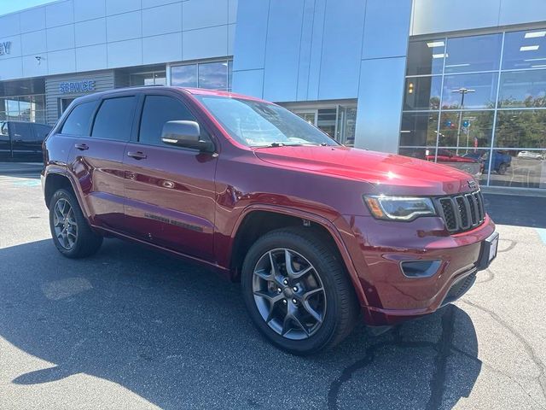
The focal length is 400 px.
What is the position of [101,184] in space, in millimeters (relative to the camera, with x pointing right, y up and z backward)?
(-1762, 206, -4074)

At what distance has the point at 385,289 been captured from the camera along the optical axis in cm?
238

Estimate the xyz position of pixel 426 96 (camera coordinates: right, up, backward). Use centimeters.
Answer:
(539, 383, -1398)

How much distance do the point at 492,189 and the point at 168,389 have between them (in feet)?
43.5

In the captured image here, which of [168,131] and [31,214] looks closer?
[168,131]

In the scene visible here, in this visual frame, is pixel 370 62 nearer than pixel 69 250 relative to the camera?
No

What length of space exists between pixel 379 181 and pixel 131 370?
1993 millimetres

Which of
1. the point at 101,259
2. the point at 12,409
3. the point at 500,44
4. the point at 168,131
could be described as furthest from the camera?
the point at 500,44

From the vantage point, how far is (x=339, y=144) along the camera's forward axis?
405 centimetres

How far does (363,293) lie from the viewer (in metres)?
2.46

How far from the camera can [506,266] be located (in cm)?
488

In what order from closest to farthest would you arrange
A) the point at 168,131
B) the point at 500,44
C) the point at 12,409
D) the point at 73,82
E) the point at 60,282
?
the point at 12,409 < the point at 168,131 < the point at 60,282 < the point at 500,44 < the point at 73,82

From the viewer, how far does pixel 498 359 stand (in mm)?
2791

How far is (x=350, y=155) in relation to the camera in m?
3.14

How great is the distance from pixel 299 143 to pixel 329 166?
33.4 inches

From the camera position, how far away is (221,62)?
57.2ft

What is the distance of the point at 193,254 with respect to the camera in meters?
3.32

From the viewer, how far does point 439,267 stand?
2.36m

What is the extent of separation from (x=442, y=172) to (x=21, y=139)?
1784 cm

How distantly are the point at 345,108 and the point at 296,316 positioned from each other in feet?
40.9

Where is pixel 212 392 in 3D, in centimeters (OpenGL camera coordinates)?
(-36, -113, -239)

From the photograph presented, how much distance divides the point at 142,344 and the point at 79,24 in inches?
909

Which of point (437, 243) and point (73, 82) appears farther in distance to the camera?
point (73, 82)
